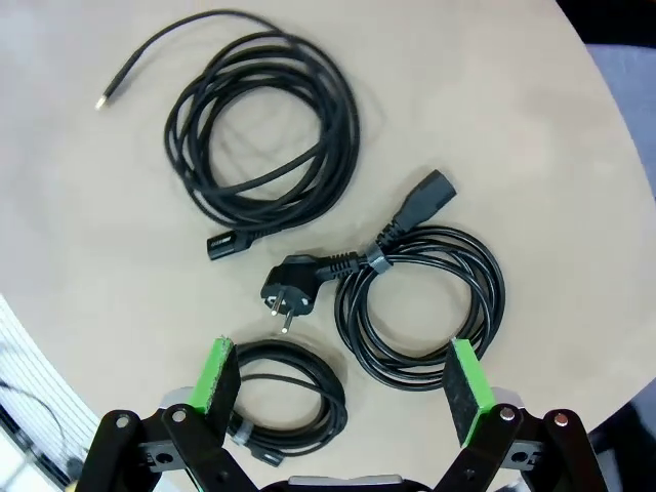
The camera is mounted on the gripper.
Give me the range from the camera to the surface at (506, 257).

26.2 centimeters

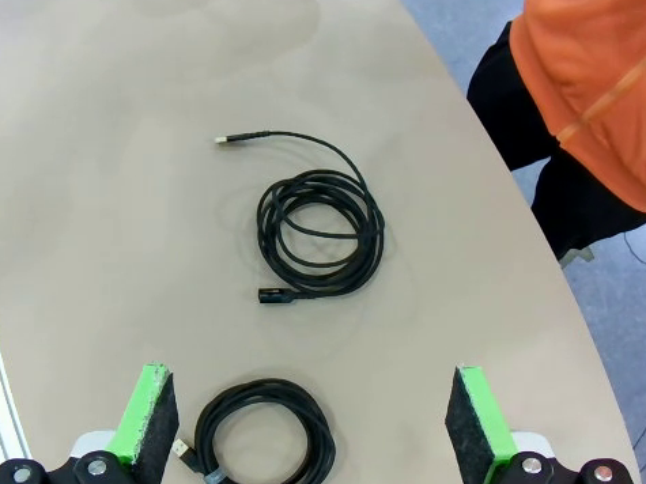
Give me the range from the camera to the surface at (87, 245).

46.3 centimeters

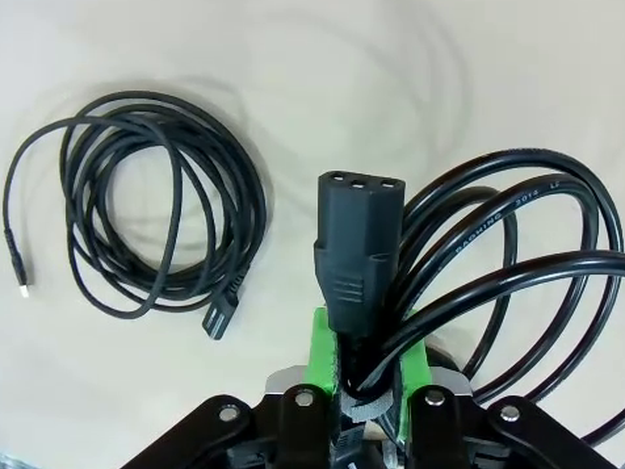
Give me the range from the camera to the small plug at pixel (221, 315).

29.8 centimeters

